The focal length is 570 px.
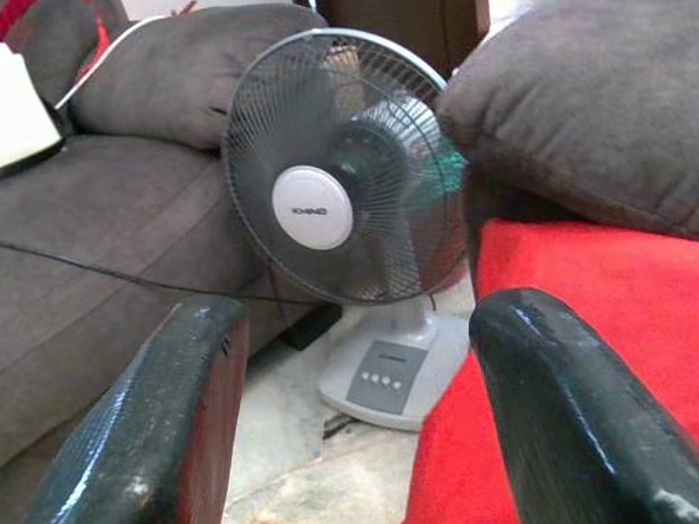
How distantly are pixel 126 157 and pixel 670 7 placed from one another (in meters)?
0.672

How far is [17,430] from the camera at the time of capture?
25.29 inches

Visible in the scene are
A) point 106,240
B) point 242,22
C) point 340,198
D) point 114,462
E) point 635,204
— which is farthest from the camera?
point 242,22

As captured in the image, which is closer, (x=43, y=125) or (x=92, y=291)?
(x=92, y=291)

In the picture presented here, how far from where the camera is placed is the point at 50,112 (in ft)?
3.094

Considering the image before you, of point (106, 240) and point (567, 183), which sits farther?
point (106, 240)

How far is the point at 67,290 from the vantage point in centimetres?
65.8

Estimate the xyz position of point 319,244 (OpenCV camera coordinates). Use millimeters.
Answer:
(-36, -20, 650)

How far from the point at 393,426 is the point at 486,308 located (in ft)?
2.521

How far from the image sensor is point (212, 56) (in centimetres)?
77.9

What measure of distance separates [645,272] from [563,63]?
0.151 metres

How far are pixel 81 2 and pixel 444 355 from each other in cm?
90.9

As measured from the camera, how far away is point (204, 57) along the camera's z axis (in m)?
0.784

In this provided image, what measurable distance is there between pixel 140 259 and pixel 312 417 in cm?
37.6

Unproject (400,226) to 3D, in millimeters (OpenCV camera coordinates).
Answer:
(56, -41, 650)

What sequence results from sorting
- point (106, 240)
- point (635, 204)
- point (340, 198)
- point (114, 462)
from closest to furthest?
point (114, 462) → point (635, 204) → point (340, 198) → point (106, 240)

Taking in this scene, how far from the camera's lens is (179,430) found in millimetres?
61

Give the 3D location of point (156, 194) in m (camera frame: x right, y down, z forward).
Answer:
(-0.259, -0.090, 0.741)

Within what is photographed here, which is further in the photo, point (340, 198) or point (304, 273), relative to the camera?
point (304, 273)

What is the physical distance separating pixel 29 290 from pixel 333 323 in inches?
21.75

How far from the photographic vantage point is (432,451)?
1.416 feet

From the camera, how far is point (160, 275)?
722mm

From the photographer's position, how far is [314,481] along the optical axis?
0.796 m
